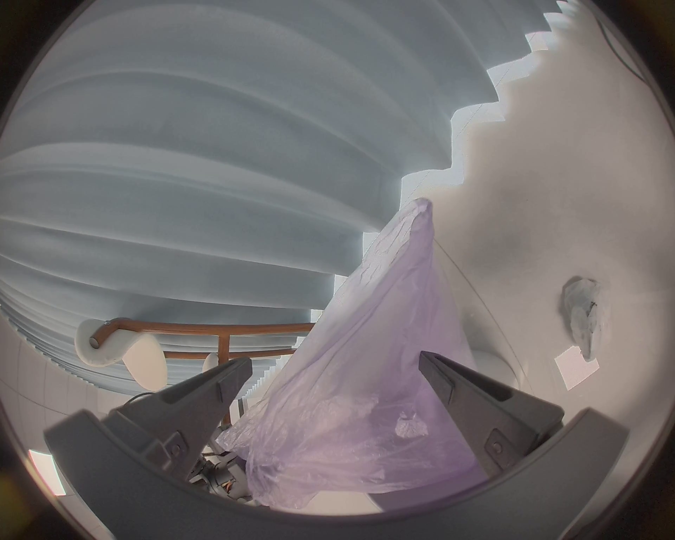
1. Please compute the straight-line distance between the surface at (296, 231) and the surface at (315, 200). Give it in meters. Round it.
approx. 0.11 m
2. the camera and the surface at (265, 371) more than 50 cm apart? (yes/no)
yes
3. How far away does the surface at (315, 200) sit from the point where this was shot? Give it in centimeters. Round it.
approx. 33 cm
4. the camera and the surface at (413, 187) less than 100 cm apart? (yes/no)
yes
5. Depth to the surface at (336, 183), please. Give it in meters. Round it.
approx. 0.32 m
